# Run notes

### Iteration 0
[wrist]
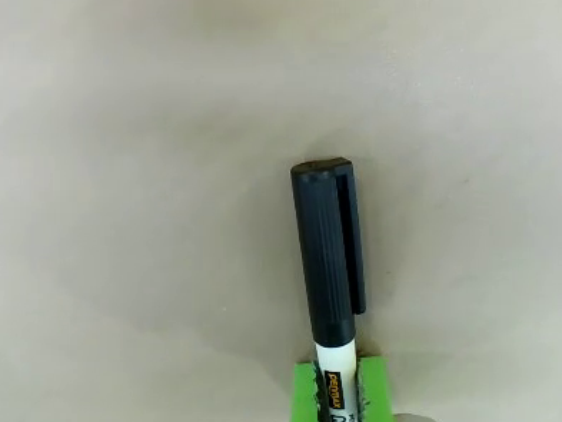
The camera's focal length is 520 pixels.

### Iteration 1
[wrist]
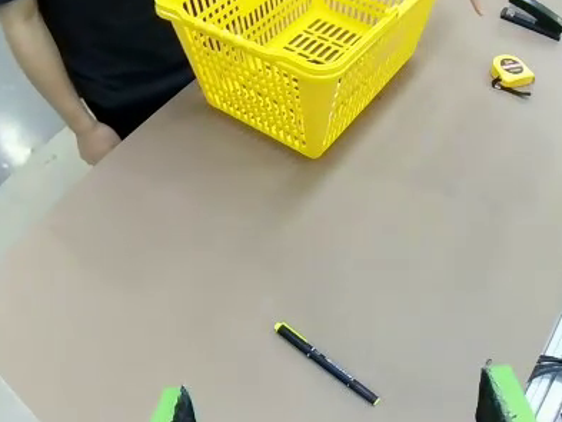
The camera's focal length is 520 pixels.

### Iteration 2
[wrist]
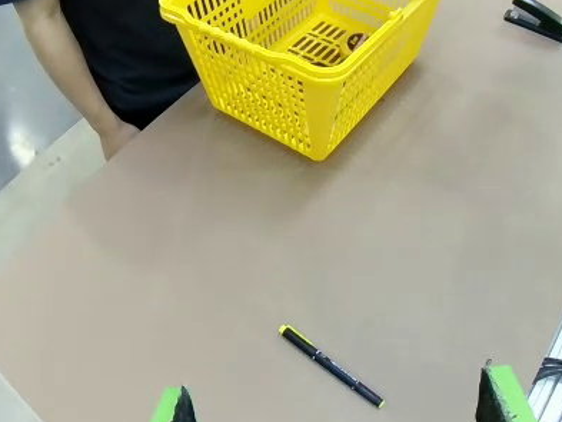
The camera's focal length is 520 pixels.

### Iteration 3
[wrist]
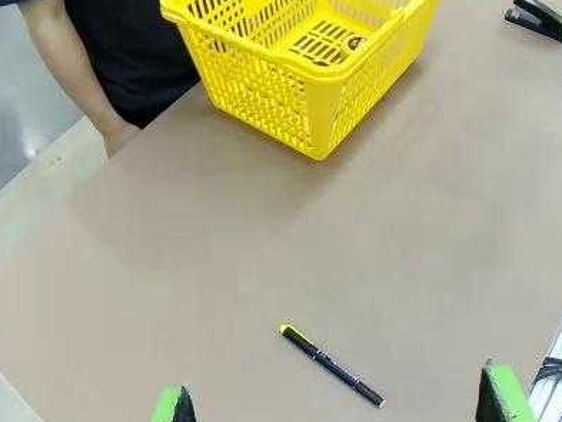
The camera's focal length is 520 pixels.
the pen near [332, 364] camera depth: 0.51m
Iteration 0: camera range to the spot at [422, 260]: 0.14m
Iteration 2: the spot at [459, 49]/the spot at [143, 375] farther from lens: the spot at [459, 49]
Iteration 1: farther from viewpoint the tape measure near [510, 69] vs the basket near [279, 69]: the tape measure
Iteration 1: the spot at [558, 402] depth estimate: 0.61m
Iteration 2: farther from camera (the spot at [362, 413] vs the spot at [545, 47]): the spot at [545, 47]
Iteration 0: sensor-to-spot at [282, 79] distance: 0.13m
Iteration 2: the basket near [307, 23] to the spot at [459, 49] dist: 0.26m
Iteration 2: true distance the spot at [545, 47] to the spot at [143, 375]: 0.82m
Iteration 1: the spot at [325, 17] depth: 0.82m
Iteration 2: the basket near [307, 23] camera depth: 0.82m
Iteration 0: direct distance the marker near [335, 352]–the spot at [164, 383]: 0.06m
